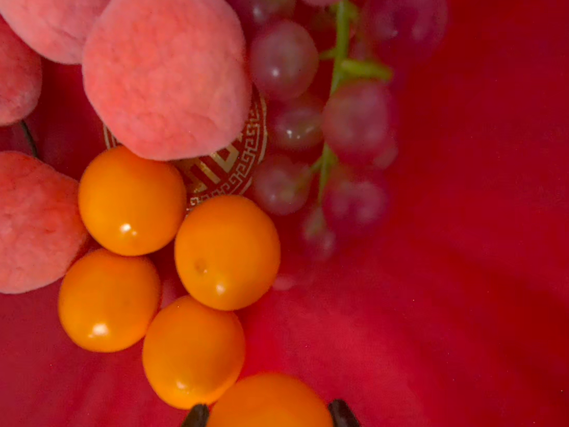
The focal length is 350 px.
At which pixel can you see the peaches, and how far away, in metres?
(166, 64), 0.078 metres

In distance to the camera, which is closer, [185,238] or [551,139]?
[551,139]

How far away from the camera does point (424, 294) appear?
9.7 cm

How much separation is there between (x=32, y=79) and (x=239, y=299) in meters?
0.088

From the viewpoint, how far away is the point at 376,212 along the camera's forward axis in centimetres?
9.0

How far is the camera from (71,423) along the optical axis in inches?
4.53

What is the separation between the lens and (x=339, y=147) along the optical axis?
0.086m

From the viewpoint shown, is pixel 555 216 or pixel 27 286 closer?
pixel 555 216

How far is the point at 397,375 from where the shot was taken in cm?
9.7

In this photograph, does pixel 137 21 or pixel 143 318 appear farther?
pixel 143 318

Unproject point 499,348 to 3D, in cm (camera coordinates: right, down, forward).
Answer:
(5.0, 3.0, 8.3)

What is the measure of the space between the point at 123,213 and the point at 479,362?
0.100m

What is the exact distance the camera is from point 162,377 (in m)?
0.104

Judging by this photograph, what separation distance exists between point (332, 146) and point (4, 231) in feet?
0.303

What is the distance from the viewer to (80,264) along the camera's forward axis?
0.109 meters

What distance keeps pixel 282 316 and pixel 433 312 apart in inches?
1.93

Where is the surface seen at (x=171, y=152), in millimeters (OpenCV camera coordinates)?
(-30, -15, 91)

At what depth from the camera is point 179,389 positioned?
10.3 cm
